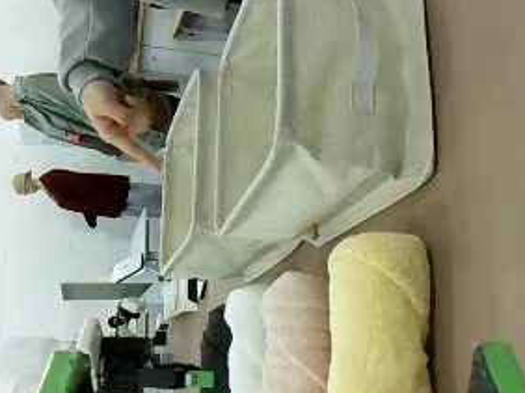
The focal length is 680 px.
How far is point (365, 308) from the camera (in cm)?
48.9
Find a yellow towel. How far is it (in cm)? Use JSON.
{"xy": [380, 390], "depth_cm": 46.3}
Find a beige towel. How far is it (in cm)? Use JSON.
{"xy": [298, 297], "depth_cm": 65.7}
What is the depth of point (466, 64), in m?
0.49
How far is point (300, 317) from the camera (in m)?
0.65
